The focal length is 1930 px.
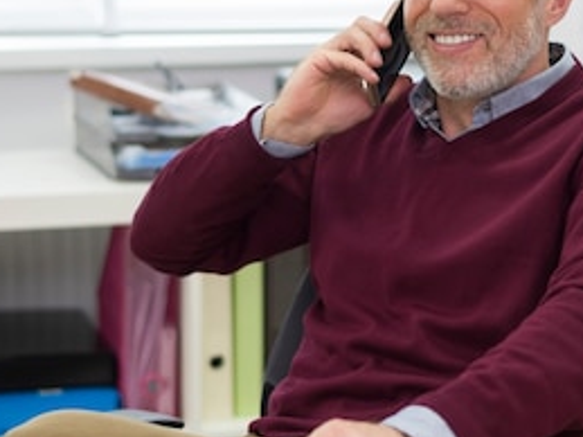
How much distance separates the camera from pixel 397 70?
2350 mm

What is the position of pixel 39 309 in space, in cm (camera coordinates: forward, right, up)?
(347, -45, -16)

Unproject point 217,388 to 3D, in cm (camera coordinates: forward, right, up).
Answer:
(322, -12, -28)

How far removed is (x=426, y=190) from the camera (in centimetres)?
226

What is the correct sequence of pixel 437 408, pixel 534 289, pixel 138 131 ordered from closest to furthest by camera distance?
pixel 437 408 → pixel 534 289 → pixel 138 131

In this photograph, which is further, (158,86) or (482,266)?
(158,86)

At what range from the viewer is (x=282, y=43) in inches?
141

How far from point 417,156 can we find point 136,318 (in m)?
1.03

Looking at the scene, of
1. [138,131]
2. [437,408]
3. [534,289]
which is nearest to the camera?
[437,408]

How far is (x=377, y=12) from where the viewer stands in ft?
12.3

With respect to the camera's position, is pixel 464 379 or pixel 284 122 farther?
pixel 284 122

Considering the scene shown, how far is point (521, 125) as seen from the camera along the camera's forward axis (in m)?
2.28

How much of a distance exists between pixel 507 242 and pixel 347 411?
0.90ft

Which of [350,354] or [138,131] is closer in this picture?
[350,354]

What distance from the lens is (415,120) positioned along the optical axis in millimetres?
2347

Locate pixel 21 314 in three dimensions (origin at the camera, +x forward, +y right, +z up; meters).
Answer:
(3.46, -0.48, -0.17)

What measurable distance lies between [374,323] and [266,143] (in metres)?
0.26

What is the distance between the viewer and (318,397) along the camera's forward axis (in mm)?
2272

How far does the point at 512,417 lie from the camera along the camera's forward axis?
1.84 metres

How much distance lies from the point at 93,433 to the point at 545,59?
786 millimetres

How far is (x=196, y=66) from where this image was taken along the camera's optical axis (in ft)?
11.7

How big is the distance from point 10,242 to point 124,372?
376 mm

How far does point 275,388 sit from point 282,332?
9cm
